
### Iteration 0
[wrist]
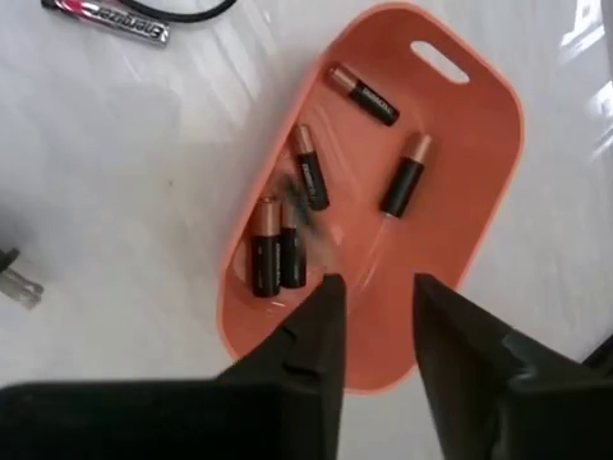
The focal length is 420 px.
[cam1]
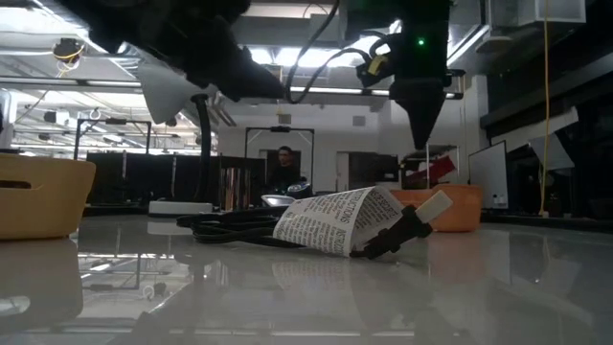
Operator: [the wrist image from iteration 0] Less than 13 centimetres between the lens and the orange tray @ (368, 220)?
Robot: No.

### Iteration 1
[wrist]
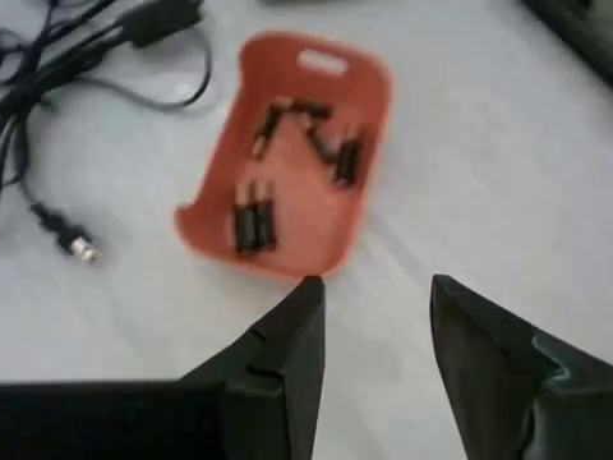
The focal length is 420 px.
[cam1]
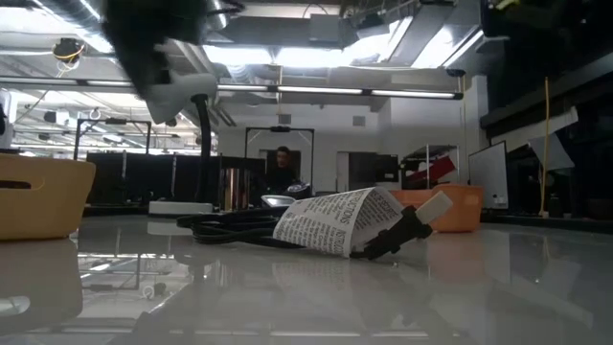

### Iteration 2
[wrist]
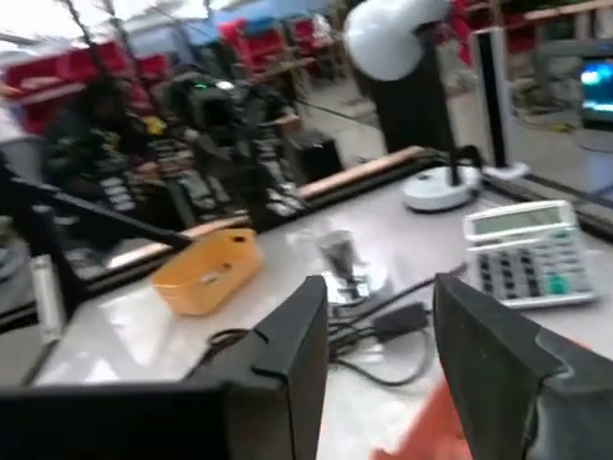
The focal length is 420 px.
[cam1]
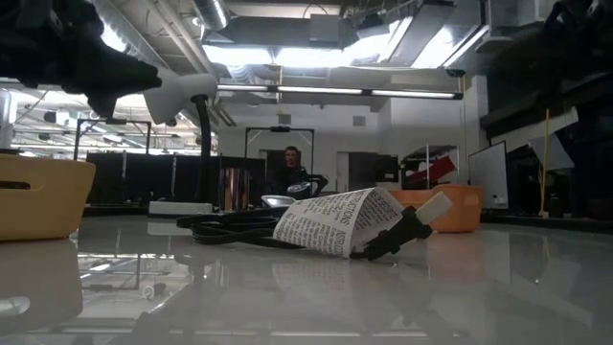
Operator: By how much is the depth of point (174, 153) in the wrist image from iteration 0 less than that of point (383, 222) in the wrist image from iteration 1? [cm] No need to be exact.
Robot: 10 centimetres.
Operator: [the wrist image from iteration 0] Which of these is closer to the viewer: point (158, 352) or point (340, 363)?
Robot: Point (340, 363).
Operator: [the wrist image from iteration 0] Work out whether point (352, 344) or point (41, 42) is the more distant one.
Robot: Point (352, 344).
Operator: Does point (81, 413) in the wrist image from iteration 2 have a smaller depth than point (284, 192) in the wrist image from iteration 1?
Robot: Yes.
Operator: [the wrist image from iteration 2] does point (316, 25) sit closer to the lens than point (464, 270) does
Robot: No.
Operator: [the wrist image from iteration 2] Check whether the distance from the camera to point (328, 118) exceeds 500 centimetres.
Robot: No.
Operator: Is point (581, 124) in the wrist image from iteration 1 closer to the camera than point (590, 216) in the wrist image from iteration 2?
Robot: Yes.
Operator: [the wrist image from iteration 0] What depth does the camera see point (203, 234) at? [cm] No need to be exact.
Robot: About 21 centimetres.
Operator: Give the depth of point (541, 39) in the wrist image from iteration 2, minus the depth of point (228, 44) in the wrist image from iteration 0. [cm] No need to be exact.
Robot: 296 centimetres.
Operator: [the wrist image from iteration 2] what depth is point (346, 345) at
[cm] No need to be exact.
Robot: About 43 centimetres.
